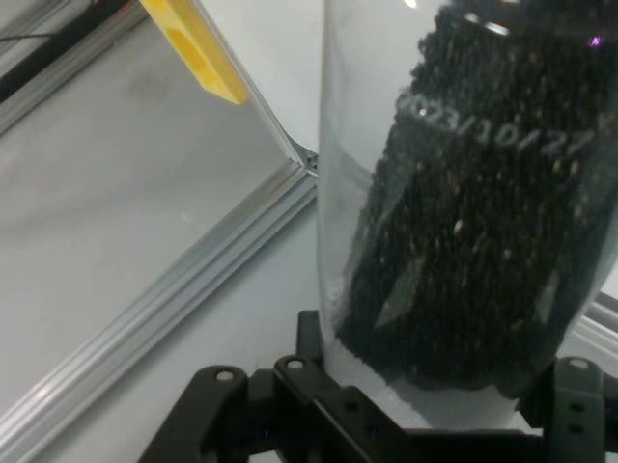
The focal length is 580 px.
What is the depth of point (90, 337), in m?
0.86
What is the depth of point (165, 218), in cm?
110.6
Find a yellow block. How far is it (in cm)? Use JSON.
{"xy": [199, 48], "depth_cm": 83.4}
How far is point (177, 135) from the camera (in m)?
1.27
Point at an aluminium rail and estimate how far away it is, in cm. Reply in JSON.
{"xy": [193, 280], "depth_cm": 88.8}
